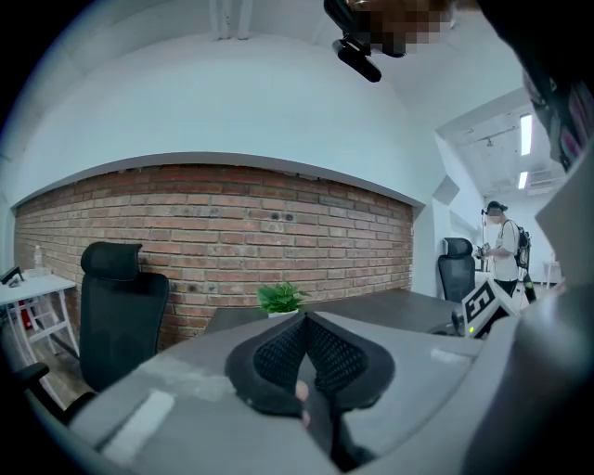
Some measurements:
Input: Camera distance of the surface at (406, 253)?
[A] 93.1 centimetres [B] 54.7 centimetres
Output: A
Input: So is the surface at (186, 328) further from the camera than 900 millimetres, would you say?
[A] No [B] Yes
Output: A
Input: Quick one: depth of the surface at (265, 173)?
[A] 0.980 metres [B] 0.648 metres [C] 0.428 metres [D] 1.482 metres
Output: B
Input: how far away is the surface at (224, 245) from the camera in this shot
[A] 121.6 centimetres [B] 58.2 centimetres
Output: B
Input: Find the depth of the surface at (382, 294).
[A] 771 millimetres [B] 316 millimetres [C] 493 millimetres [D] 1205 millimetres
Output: A
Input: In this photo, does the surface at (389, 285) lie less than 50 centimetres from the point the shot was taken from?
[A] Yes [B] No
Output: B
